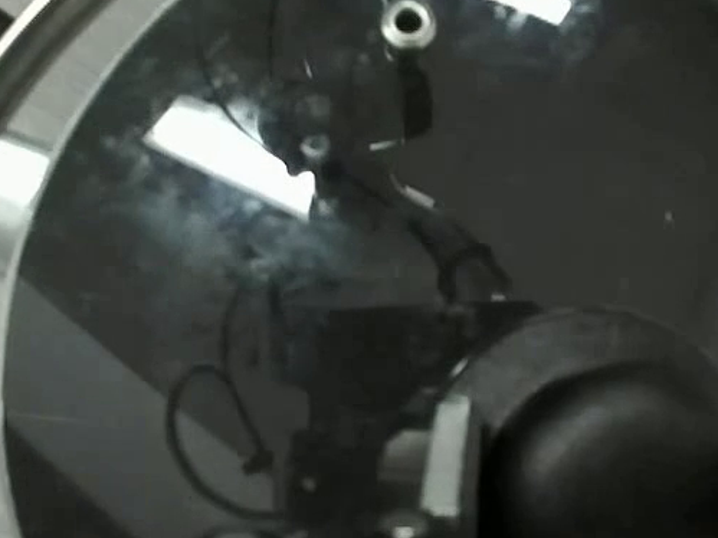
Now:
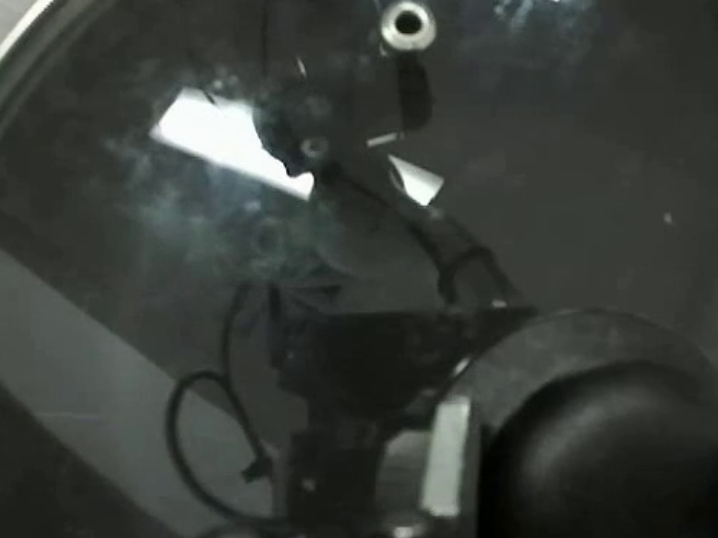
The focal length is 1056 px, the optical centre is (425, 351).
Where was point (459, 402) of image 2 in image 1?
moved
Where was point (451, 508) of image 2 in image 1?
on the gripper
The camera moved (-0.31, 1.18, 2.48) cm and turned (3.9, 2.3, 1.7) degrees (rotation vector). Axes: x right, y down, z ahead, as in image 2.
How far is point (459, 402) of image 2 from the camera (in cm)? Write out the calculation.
Same point in image 1: it moved, so can't triangulate
Estimated depth ≈ 16.6 cm
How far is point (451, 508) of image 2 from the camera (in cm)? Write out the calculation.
Same point in image 1: it moves with the camera, so can't triangulate
Estimated depth ≈ 13.0 cm
